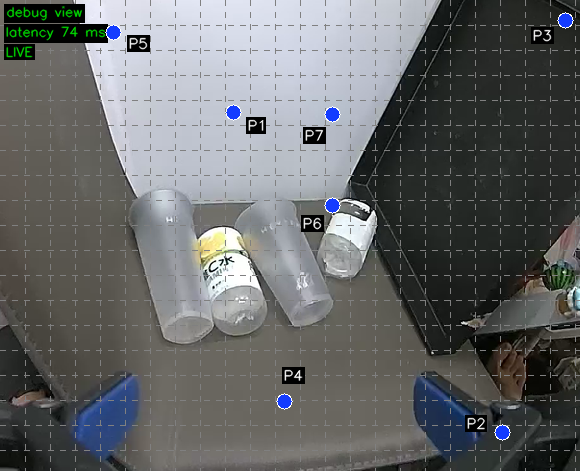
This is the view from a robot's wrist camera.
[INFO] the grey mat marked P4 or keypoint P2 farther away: the grey mat marked P4
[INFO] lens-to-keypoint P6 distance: 74.0 cm
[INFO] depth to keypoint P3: 41.9 cm
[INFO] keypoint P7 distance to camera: 67.6 cm
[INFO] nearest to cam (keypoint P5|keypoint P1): keypoint P5
